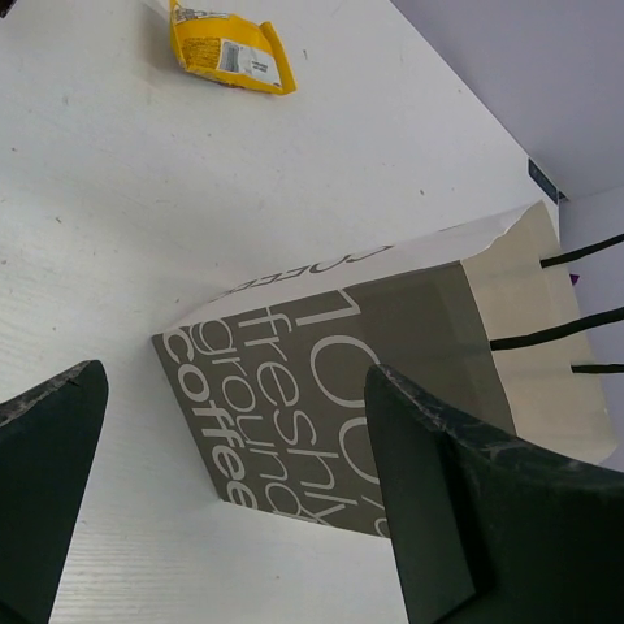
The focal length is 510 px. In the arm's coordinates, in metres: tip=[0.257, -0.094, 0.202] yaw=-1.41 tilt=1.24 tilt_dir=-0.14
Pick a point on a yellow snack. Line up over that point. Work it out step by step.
Yellow snack: at (219, 46)
Spot straight below the gripper: (26, 405)
Offset right in the picture: about 0.092 m
Offset up in the picture: about 0.264 m
Picture right, in the arm's axes = (cos(yaw), sin(yaw)) = (cos(-1.41), sin(-1.41)) = (0.160, -0.987)
Picture up, in the arm's axes = (-sin(yaw), cos(yaw)) = (0.987, 0.160)
Move = offset right * picture right + offset up * picture up = 0.092 * (0.160, -0.987) + 0.264 * (0.987, 0.160) = (0.275, -0.049) m
New position = tip + move = (0.257, -0.094) + (0.275, -0.049) = (0.532, -0.143) m
Length of the move = sqrt(0.275^2 + (-0.049)^2) = 0.279 m
Lined up before the move (within 0.02 m)? 0.279 >= 0.02, so no
